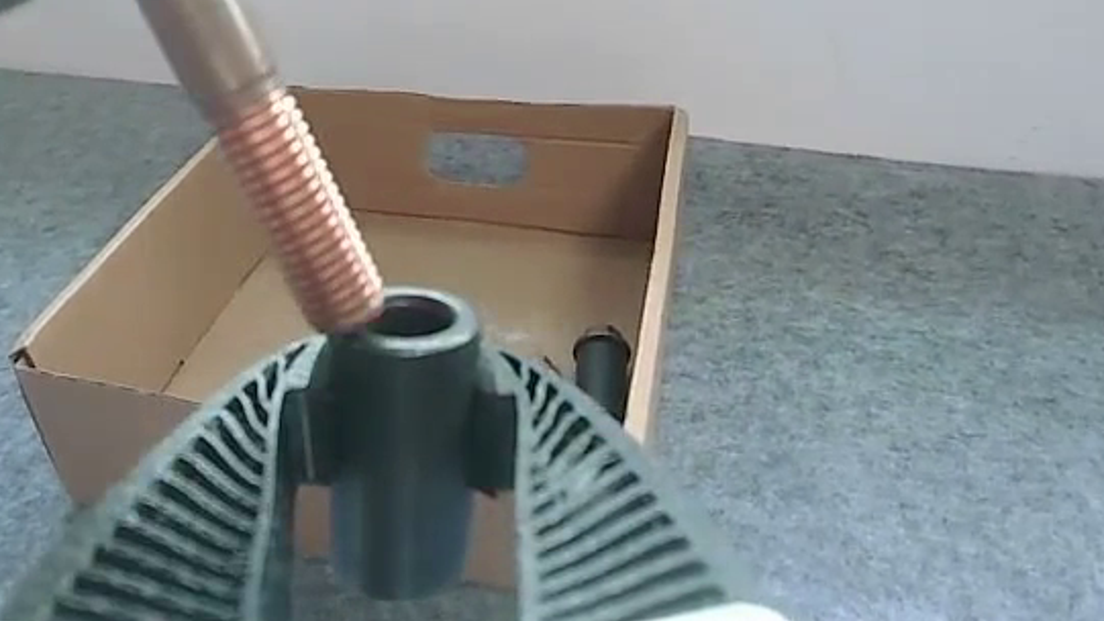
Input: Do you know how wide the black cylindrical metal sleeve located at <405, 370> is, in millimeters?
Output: 15 mm
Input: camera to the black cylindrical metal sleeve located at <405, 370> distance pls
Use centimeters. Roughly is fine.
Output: 10 cm
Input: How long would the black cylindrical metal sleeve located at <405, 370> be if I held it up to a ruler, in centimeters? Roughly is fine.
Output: 4 cm
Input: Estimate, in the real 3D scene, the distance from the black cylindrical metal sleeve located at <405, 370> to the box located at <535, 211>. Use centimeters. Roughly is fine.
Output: 30 cm
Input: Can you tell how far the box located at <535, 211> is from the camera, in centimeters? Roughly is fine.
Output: 40 cm
